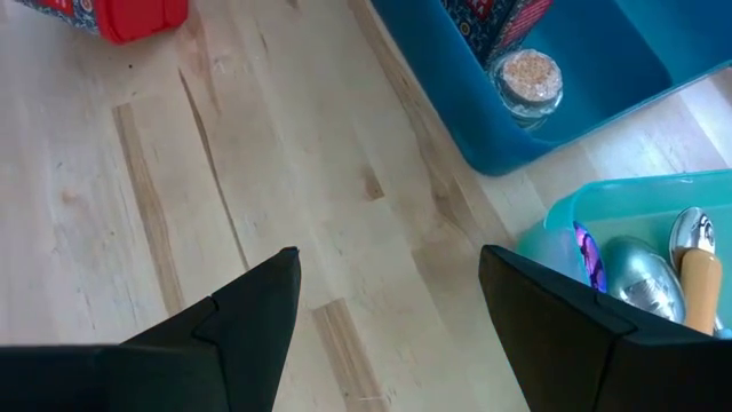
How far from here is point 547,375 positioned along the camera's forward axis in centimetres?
7.7

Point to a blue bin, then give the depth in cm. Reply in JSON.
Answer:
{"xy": [595, 69], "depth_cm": 25.6}

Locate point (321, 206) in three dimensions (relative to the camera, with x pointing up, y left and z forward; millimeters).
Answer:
(-1, 24, 215)

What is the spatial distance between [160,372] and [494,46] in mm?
229

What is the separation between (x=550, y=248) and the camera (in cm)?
16.9

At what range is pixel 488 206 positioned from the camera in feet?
0.73

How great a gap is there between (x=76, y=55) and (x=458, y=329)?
281 mm

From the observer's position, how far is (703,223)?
0.676 feet

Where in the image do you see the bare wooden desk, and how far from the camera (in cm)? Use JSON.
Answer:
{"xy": [172, 206], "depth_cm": 20.8}

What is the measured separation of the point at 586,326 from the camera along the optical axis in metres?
0.07

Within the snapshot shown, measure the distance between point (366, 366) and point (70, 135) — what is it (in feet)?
0.70

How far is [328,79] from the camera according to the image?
23.8cm

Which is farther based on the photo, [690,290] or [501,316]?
[690,290]

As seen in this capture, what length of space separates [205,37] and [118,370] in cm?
25.0

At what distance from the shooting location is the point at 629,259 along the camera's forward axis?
0.675ft

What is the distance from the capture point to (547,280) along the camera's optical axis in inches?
3.16

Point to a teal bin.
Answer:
[573, 218]

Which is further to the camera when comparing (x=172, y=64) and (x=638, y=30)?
(x=638, y=30)

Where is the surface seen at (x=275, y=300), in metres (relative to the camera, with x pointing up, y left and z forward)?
(-0.021, 0.020, 0.082)

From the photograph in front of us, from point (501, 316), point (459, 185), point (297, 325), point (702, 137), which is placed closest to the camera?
point (501, 316)
